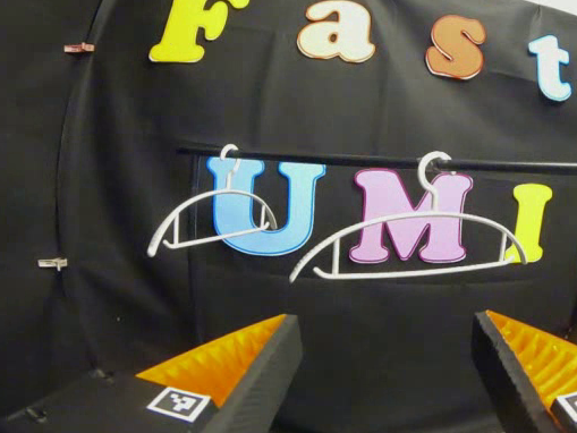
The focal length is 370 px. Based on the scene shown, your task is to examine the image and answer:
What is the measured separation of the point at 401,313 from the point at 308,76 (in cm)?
85.2

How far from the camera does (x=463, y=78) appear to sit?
96.2 centimetres

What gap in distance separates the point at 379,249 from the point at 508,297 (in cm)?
49.2

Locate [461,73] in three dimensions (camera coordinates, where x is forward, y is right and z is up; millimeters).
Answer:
(960, 535, 508)

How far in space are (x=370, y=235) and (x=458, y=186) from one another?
32.2 cm

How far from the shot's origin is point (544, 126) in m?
0.955

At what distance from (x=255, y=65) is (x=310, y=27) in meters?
0.215

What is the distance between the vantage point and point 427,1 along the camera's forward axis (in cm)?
93.2

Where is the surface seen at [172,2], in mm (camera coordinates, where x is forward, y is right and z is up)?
(969, -440, 747)

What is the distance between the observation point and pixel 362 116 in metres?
0.993

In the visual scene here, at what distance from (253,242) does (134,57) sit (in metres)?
0.754

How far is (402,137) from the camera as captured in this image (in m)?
0.996

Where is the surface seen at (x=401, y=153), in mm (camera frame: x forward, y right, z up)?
(1003, 329, 206)

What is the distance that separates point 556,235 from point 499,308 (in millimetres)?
349

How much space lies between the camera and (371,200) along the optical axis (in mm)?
1022

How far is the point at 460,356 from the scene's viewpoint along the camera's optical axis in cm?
104.2

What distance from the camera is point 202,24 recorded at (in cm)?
97.3

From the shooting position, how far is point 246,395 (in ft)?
0.366
